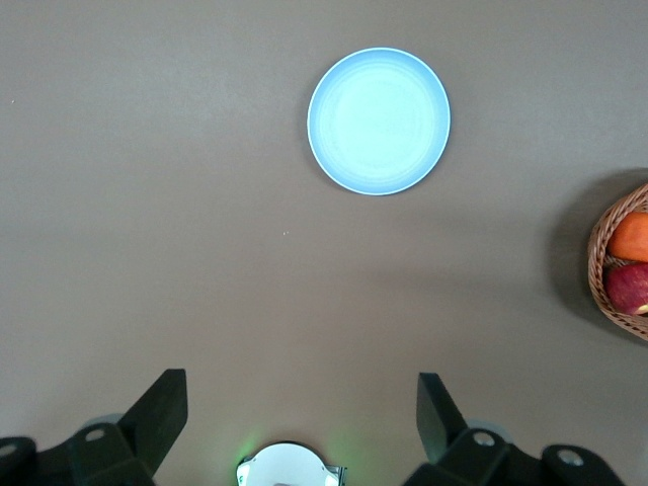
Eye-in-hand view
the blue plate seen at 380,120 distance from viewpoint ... 56.4 cm
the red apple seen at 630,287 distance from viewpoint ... 51.8 cm
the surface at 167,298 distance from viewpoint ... 65.6 cm
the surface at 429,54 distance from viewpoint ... 54.5 cm
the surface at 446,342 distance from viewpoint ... 65.1 cm
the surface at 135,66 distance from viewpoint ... 56.8 cm
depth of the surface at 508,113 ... 56.0 cm
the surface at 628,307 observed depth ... 52.8 cm
